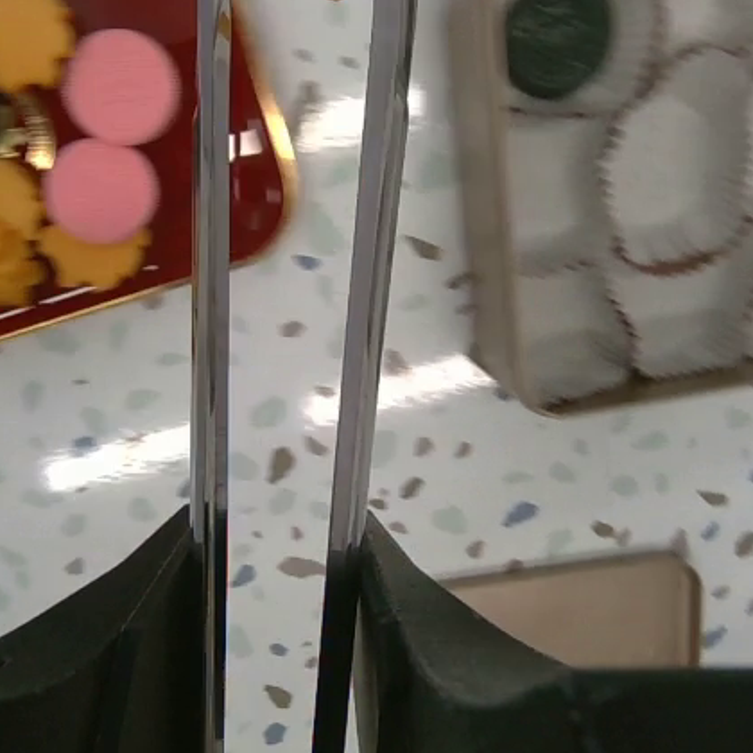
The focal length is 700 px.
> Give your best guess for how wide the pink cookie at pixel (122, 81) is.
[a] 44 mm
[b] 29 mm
[a]
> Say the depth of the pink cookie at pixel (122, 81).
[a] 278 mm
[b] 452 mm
[a]
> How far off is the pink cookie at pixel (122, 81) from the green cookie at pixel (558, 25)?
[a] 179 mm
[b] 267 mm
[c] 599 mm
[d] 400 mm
[a]
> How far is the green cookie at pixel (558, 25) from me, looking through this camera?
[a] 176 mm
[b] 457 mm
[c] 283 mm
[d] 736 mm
[c]
